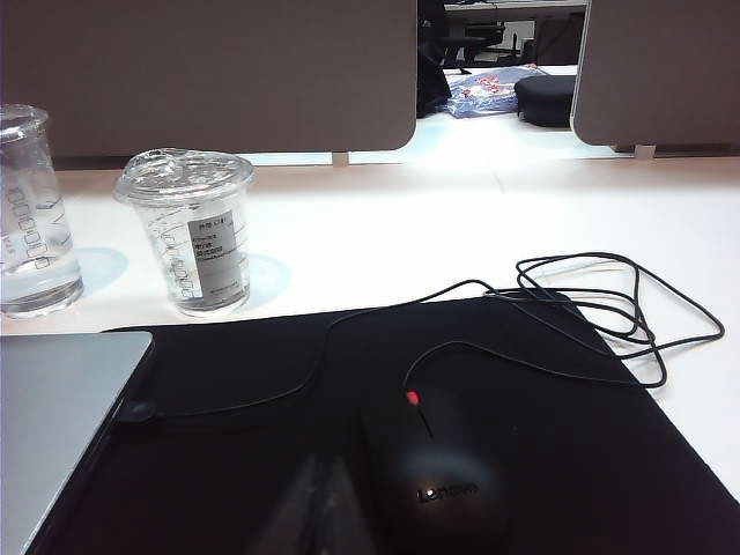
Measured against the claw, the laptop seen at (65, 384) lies left.
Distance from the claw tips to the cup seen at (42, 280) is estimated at 39.5 cm.
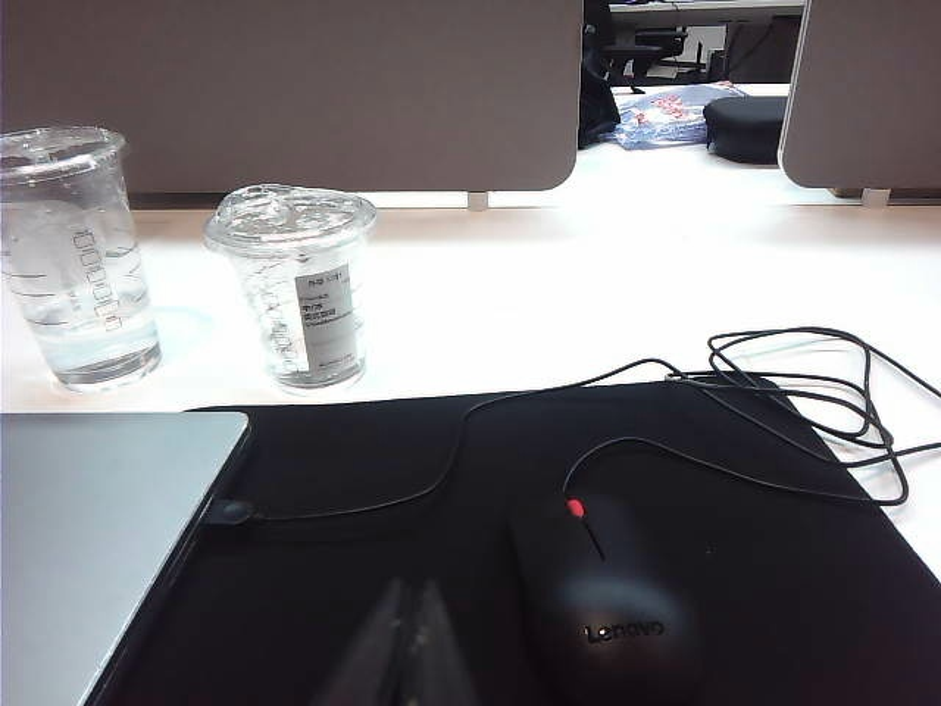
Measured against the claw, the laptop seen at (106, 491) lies left.
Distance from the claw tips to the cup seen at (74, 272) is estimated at 37.2 cm.
